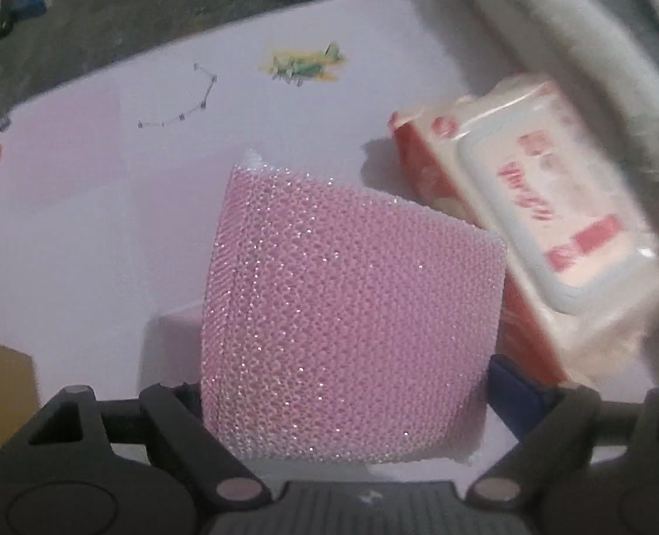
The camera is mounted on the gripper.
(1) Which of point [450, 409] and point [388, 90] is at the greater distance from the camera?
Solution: I think point [388, 90].
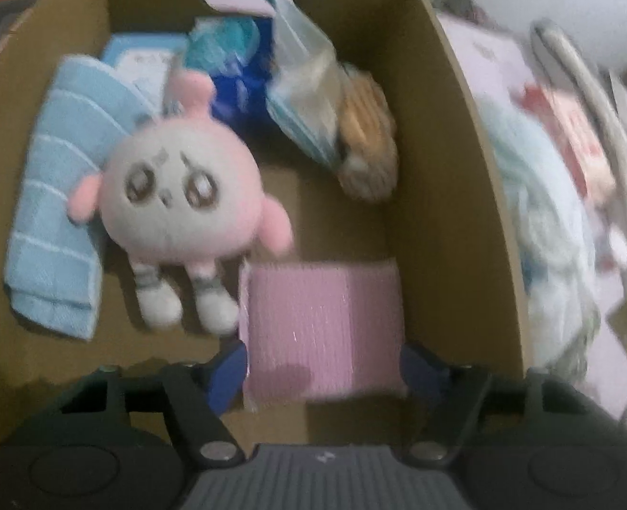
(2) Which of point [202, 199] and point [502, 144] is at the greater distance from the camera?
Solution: I think point [502, 144].
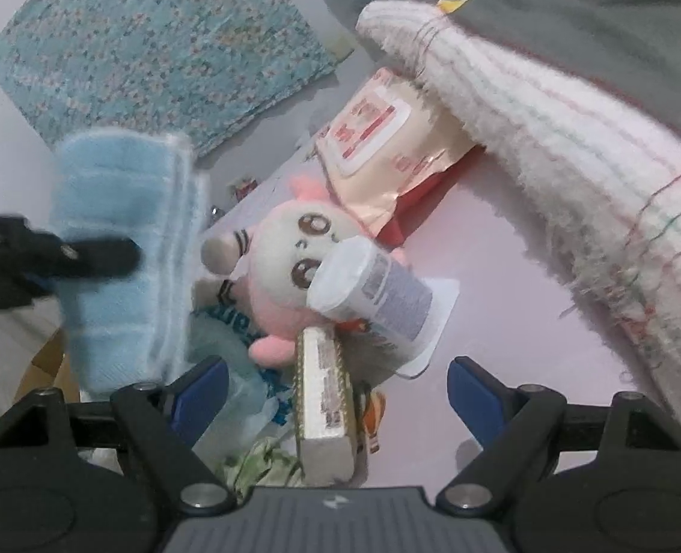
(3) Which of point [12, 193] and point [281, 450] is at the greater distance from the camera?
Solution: I think point [12, 193].
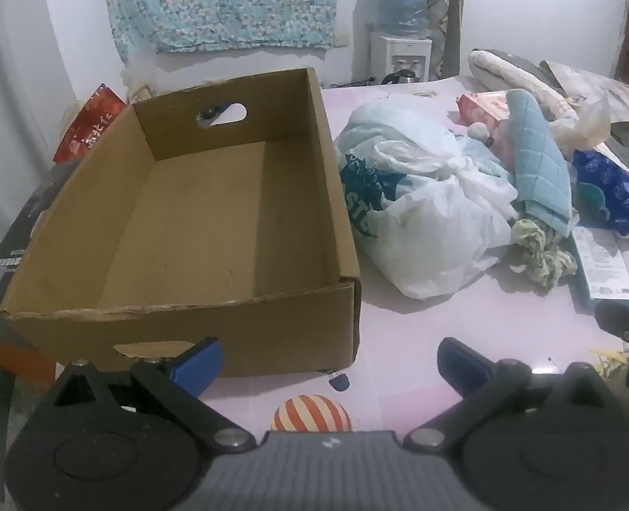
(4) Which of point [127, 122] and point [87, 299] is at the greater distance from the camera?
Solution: I think point [127, 122].
